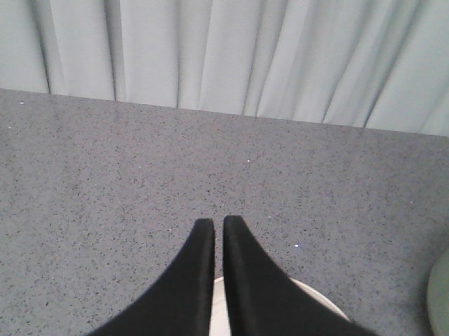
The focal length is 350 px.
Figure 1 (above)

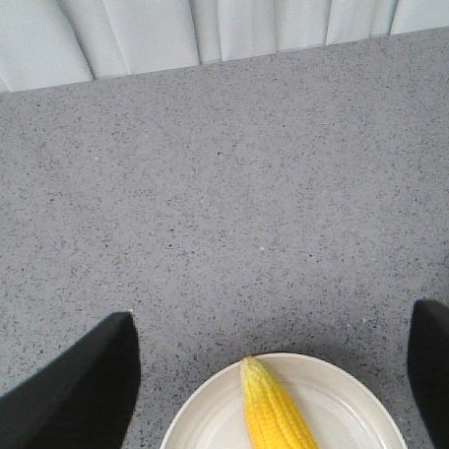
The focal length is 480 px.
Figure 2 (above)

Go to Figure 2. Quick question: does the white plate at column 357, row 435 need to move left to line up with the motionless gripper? yes
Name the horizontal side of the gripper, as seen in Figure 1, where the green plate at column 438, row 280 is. right
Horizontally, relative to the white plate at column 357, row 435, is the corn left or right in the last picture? left
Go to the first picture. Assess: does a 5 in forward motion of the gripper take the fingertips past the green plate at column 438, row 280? no
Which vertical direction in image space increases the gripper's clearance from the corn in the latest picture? up
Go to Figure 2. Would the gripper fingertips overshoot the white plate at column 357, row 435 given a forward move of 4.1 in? no
